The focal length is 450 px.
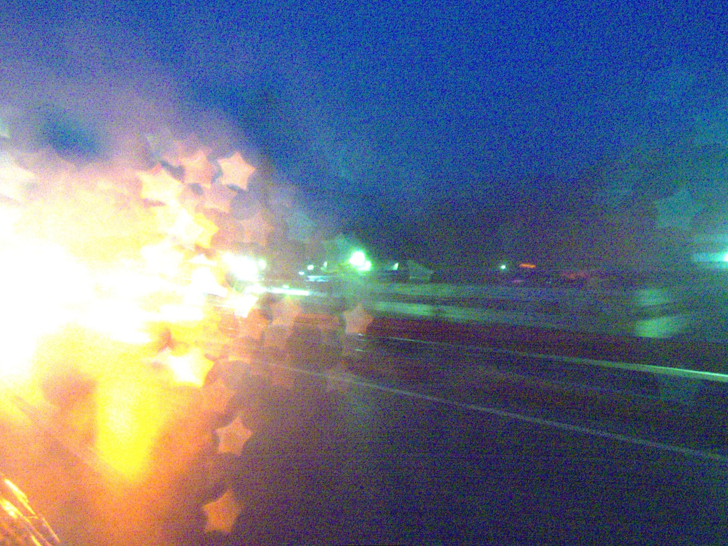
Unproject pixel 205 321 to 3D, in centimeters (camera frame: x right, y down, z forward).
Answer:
(-286, 86, 827)

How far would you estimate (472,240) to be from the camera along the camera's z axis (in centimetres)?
2760

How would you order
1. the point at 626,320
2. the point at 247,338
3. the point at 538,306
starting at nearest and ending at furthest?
the point at 247,338
the point at 626,320
the point at 538,306

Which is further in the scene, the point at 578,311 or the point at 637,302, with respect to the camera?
the point at 578,311

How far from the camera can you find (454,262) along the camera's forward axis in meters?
31.6

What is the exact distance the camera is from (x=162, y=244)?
61.1 metres

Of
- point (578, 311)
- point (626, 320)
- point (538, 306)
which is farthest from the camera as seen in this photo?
point (538, 306)

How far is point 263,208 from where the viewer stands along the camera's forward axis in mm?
19835

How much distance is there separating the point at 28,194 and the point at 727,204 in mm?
22470

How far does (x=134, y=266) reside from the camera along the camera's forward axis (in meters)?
70.0

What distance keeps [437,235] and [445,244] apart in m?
0.96

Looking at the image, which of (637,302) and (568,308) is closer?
(637,302)

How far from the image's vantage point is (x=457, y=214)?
28306 millimetres

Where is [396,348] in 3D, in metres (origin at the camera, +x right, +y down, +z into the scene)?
(1.62, 3.67, 22.56)

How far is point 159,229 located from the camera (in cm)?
6146

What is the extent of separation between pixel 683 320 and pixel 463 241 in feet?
72.8

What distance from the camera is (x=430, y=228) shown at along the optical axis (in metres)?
31.0

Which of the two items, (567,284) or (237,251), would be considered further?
(237,251)

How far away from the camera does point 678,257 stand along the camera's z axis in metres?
19.7

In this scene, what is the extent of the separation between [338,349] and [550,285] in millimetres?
26681

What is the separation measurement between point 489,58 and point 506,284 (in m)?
47.5

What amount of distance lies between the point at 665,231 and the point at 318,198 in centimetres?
1576

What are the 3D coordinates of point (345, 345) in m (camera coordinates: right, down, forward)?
(-0.96, 3.68, 23.91)
